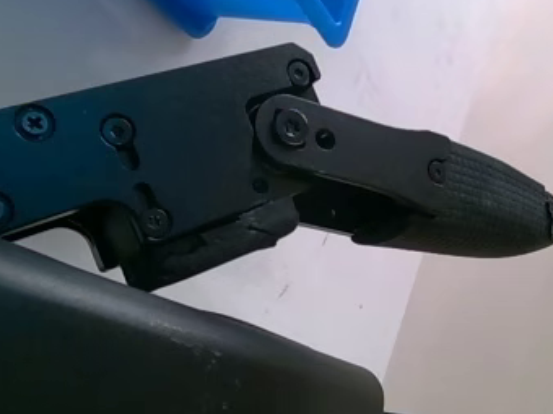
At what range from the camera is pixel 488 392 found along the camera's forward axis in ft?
1.664

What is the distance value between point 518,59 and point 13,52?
0.497 metres

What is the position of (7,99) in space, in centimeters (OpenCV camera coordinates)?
(-8.5, -3.4, 21.1)

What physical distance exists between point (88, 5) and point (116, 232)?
175 millimetres

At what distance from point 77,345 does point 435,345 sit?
50.6 centimetres

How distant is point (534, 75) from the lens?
1.896 feet

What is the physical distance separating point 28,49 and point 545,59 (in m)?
0.501

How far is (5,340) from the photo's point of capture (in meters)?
0.058

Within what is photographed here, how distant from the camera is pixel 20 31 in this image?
213 millimetres

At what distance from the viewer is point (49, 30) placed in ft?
0.726

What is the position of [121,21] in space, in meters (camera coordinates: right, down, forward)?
(-0.057, -0.069, 0.245)

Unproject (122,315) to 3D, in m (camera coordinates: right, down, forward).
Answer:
(-0.015, 0.011, 0.065)

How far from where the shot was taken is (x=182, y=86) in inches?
3.28

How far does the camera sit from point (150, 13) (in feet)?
0.841

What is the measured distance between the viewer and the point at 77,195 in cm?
7.6

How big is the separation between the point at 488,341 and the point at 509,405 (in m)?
0.053

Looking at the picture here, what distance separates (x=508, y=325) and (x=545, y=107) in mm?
203

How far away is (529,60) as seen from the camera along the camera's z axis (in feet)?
1.915
